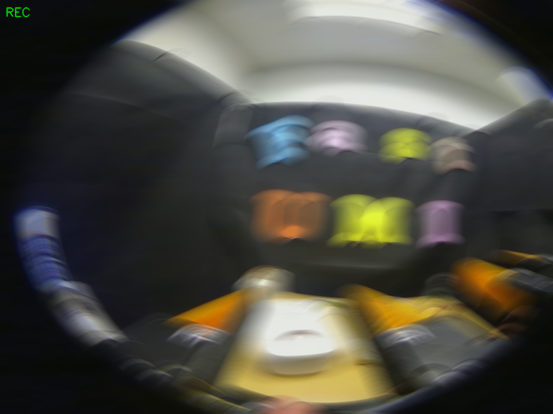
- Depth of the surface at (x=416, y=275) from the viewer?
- 74.5 cm from the camera.
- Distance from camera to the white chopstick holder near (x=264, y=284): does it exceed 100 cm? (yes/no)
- no
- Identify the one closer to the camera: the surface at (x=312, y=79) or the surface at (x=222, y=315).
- Should be the surface at (x=222, y=315).
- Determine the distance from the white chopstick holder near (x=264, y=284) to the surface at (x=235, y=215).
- I get 49.3 cm.
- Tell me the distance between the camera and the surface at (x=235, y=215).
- 104.3 cm or so.
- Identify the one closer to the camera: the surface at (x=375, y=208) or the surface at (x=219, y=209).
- The surface at (x=375, y=208) is nearer.
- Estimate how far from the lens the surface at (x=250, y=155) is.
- Roughly 107.5 cm from the viewpoint.
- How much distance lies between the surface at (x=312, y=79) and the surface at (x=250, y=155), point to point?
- Somewhere around 120.4 cm.
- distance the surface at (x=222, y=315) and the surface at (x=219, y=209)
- Around 97.4 cm.
